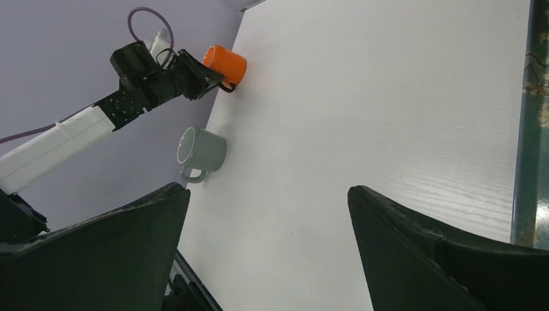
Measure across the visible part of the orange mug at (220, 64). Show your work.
Real size ≈ 11.1 cm
Opposite edges: (203, 56), (243, 76)
Size in pixels = √((243 − 203)² + (76 − 56)²) = 45 px
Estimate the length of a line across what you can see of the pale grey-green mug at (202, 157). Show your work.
Real size ≈ 11.3 cm
Opposite edges: (177, 150), (221, 164)
Size in pixels = √((221 − 177)² + (164 − 150)²) = 46 px
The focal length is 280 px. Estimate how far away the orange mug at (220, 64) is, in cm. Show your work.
Depth = focal length × real size / size in pixels = 280 × 11.1 / 45 = 69.1 cm
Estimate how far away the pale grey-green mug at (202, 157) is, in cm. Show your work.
Depth = focal length × real size / size in pixels = 280 × 11.3 / 46 = 68.8 cm
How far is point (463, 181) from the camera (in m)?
0.279
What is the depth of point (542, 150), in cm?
23.7
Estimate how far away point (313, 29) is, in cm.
54.3
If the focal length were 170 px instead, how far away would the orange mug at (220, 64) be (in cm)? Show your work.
Depth = focal length × real size / size in pixels = 170 × 11.1 / 45 = 41.9 cm
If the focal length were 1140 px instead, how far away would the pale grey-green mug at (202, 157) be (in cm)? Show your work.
Depth = focal length × real size / size in pixels = 1140 × 11.3 / 46 = 280.0 cm
